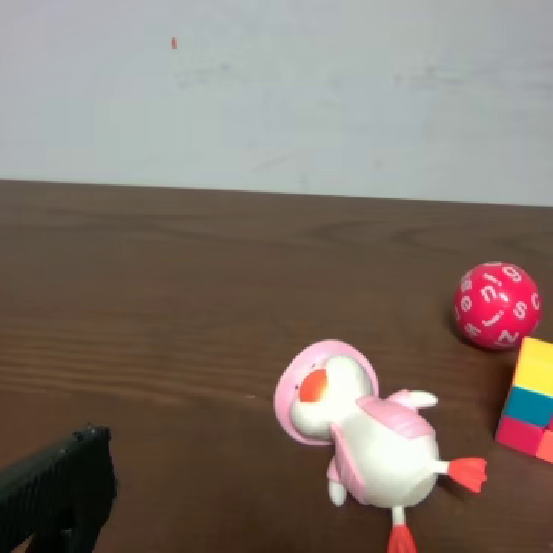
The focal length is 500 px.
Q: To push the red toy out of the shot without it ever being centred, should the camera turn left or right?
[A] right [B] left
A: B
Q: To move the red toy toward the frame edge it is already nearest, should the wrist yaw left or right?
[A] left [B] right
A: A
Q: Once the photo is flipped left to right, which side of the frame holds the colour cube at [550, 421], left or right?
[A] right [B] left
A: B
